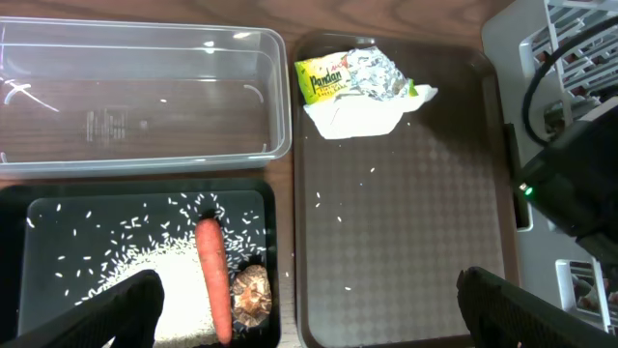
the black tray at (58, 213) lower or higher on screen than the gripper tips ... higher
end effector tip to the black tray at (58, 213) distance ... 357 mm
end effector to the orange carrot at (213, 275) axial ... 176 mm
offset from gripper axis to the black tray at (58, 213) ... left 269 mm, down 110 mm
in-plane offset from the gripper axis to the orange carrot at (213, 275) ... left 101 mm, down 167 mm
